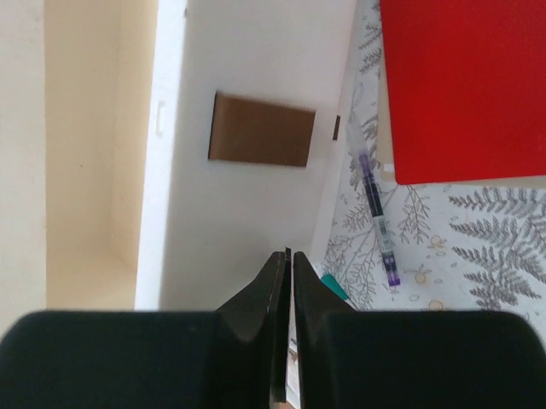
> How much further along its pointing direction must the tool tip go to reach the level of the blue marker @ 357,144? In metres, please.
0.165
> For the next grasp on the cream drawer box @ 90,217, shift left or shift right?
left
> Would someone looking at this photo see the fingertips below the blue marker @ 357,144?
yes
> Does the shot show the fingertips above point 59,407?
yes
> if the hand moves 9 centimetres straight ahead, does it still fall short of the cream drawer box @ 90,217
no
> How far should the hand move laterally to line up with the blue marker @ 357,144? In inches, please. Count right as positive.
2.2
